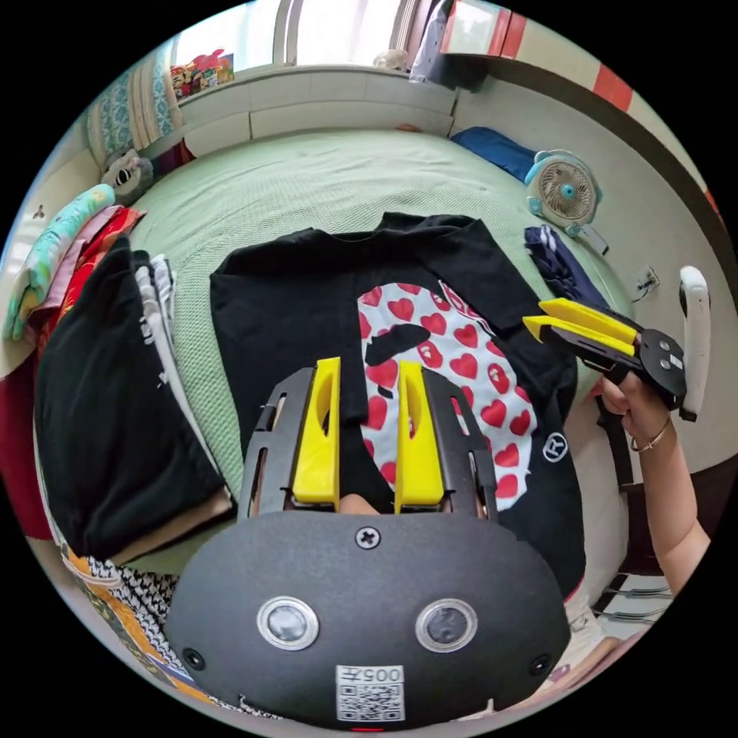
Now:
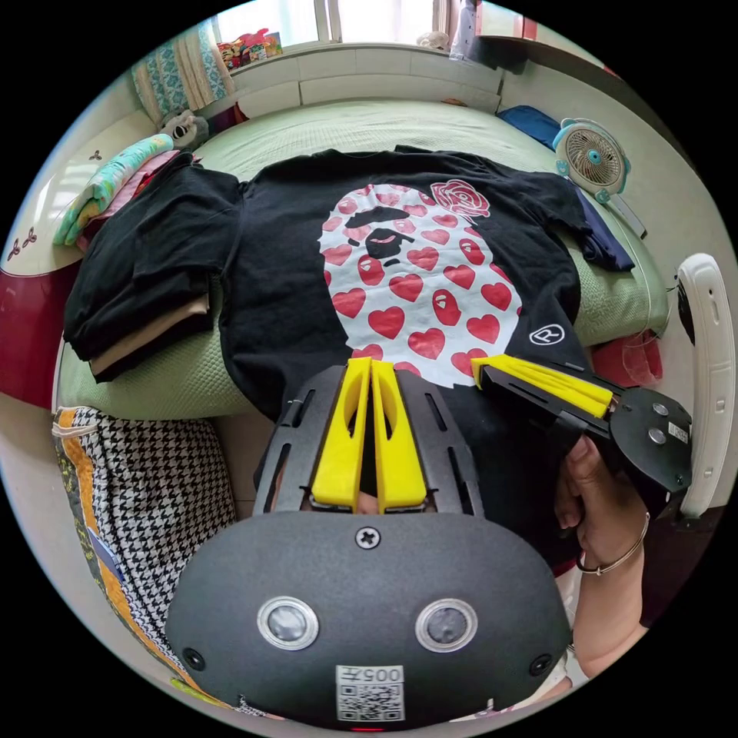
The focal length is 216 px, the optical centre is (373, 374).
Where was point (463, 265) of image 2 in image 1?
[493, 400]
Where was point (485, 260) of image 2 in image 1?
[510, 385]
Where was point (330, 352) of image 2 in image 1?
hidden
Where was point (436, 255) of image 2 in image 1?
[469, 395]
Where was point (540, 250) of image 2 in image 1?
[548, 348]
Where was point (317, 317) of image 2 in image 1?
[369, 494]
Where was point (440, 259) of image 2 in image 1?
[473, 399]
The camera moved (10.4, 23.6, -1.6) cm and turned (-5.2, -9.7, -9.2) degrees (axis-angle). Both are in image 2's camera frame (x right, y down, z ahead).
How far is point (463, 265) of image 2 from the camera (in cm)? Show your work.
Match in image 1: (493, 400)
Lens distortion: too large to triangulate
Estimated depth ≈ 32.2 cm
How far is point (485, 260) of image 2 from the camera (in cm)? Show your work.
Match in image 1: (510, 385)
Lens distortion: too large to triangulate
Estimated depth ≈ 32.3 cm
